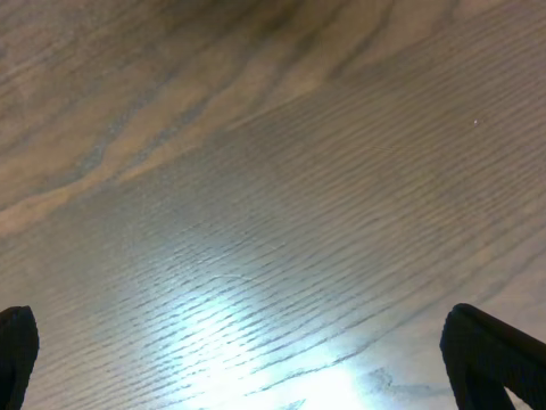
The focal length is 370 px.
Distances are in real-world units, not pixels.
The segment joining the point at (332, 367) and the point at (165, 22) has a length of 24.0cm.
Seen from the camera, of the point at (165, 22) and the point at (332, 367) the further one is the point at (332, 367).
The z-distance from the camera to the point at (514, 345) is 7.3cm.
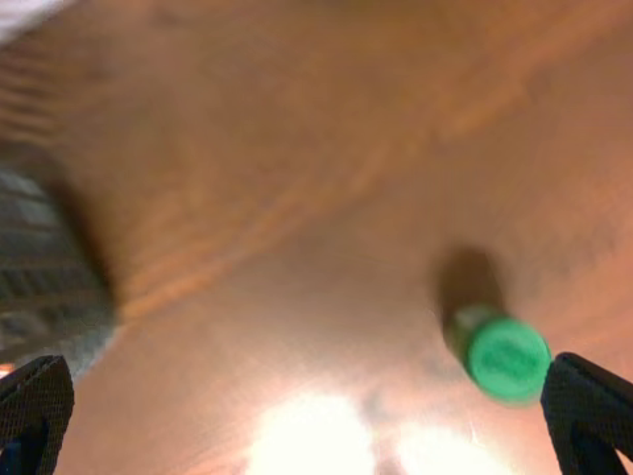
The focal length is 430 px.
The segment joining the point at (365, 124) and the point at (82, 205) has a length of 31.9cm.
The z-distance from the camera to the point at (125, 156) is 46.1cm.
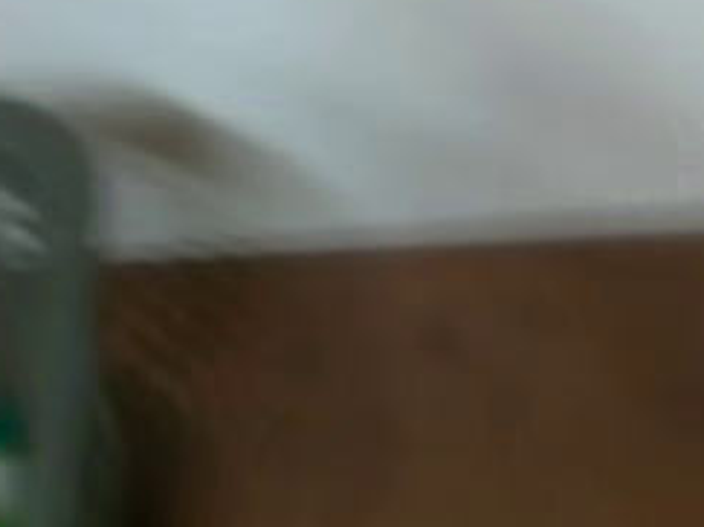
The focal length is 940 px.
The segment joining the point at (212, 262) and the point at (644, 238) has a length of 31.8cm.
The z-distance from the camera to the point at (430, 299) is 66.5cm.
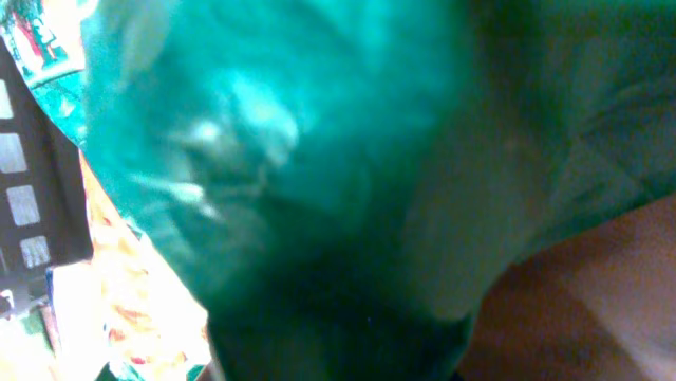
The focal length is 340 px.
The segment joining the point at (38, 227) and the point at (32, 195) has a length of 2.2cm.
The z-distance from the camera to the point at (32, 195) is 23.1cm.
